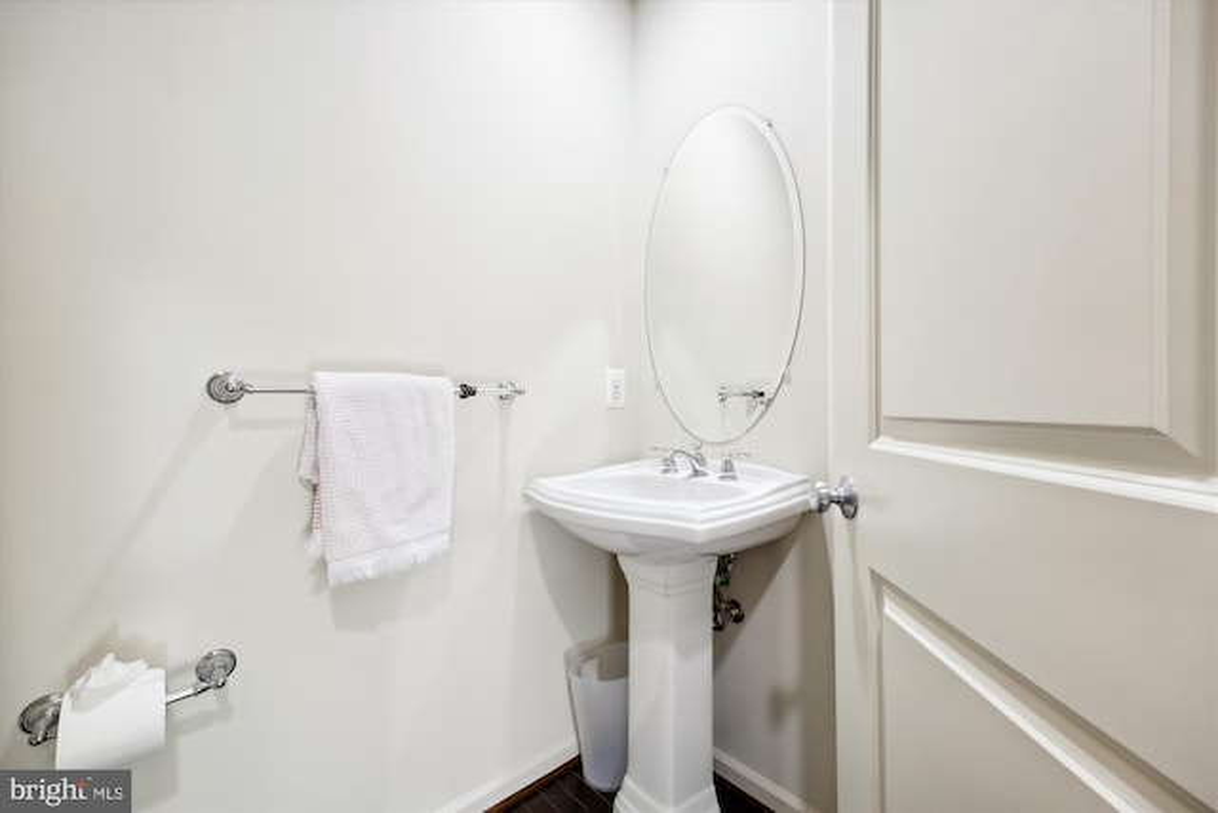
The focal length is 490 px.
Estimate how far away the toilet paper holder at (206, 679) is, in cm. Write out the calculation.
Edge pixels: (19, 728), (237, 658)
True size ≈ 39.7 cm
Size in the image = √((237 - 19)² + (728 - 658)²) = 229 px
Distance = focal length · true size / size in the image = 490 · 39.7 / 229 = 84.9 cm
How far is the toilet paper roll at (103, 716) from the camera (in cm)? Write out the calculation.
Edge pixels: (59, 715), (166, 714)
True size ≈ 16.8 cm
Size in the image = √((166 - 59)² + (715 - 714)²) = 107 px
Distance = focal length · true size / size in the image = 490 · 16.8 / 107 = 76.9 cm
